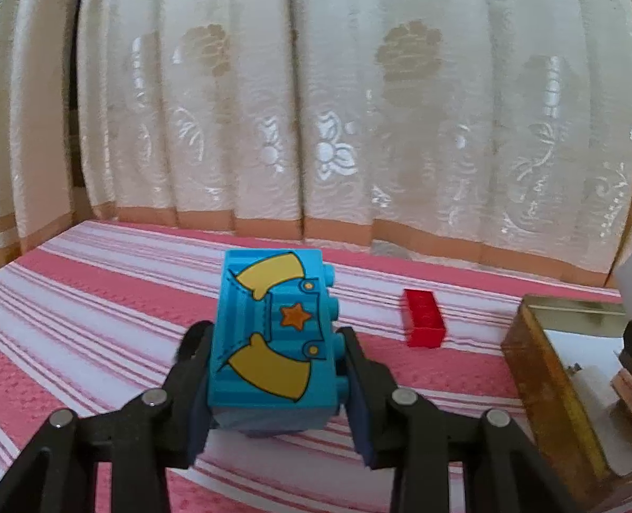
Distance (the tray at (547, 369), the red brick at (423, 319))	11.8 centimetres
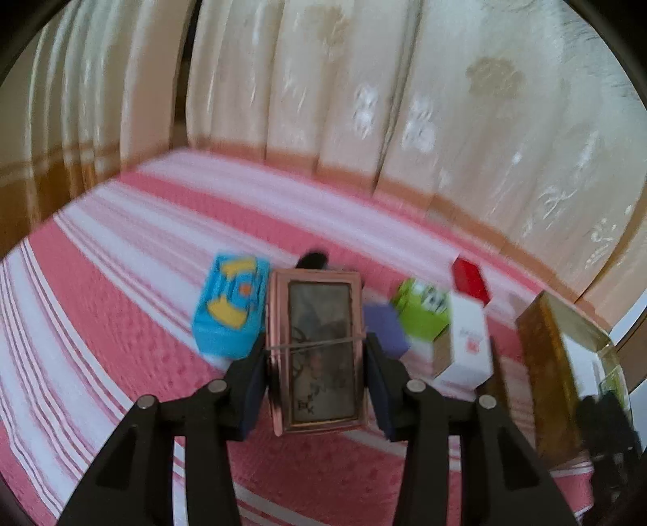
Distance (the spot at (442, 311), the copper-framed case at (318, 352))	11.6 centimetres
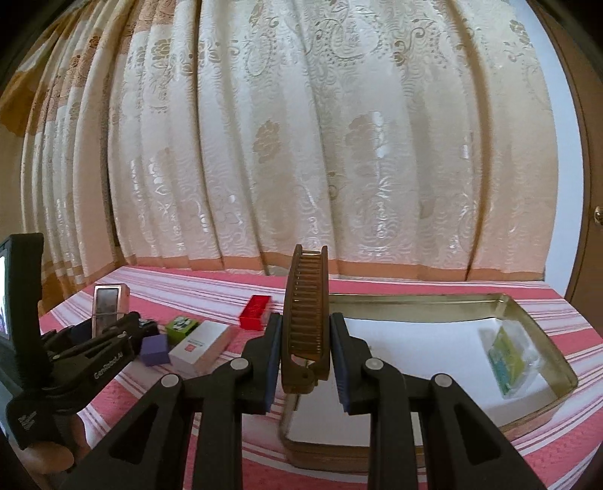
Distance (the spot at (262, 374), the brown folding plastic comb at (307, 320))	3.9 centimetres
